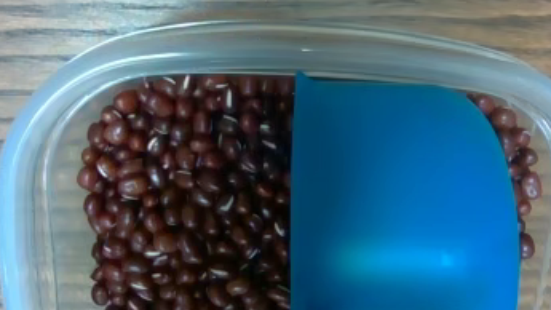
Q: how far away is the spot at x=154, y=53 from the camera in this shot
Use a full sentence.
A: From the viewpoint of this photo, the spot at x=154, y=53 is 11.5 centimetres away.
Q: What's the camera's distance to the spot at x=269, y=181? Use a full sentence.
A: The distance from the camera to the spot at x=269, y=181 is 14.6 centimetres.
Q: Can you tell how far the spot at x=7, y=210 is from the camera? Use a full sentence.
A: The spot at x=7, y=210 lies at roughly 12.6 centimetres from the camera.
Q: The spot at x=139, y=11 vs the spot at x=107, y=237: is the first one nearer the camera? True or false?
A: false
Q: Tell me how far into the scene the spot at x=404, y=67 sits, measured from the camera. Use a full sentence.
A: The camera sees the spot at x=404, y=67 at a depth of 12.8 centimetres.
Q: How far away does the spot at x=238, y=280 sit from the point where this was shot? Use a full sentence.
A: The camera sees the spot at x=238, y=280 at a depth of 15.4 centimetres.
